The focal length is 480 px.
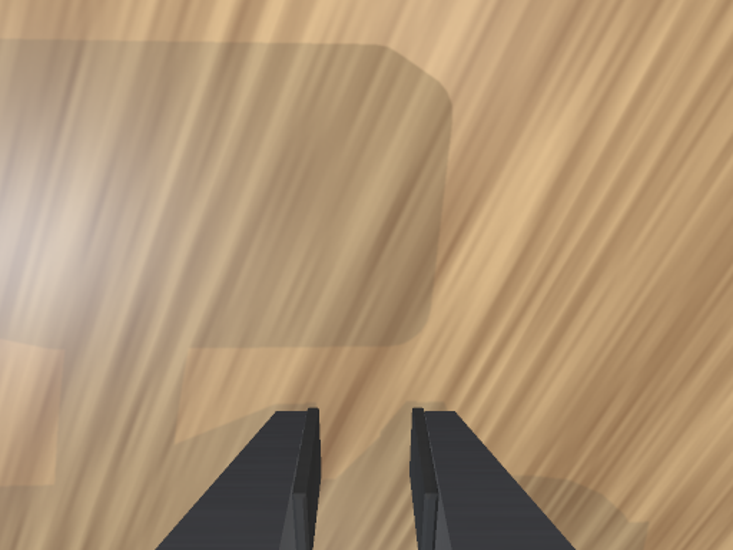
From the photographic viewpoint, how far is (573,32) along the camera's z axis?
2.41 inches

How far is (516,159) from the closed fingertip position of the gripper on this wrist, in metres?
0.048

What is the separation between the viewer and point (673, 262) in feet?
0.234

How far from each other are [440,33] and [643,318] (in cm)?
5.2

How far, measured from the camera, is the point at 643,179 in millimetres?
67

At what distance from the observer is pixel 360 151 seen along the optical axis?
6.5cm

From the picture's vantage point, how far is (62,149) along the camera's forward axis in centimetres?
6.3

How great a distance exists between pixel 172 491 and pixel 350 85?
0.229 ft

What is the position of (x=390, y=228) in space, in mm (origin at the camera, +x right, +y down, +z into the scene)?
(3, -7, 68)

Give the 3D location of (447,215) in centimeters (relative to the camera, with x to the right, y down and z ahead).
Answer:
(1.1, -0.8, 6.8)

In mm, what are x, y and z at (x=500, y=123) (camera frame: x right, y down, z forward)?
(18, -20, 64)

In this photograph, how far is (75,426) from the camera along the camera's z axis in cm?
7.5

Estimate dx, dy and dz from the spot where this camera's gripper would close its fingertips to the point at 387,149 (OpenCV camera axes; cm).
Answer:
(0.3, -4.3, -1.1)

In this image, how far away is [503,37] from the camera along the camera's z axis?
61 mm

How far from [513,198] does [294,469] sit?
0.047 meters

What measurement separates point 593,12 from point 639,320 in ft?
0.146

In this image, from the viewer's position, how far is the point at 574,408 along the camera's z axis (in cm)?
7.8

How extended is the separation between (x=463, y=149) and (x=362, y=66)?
0.017 m

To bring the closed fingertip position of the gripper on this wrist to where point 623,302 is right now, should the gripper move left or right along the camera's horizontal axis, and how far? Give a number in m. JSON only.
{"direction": "right", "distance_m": 0.039}

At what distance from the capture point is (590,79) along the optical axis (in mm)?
63
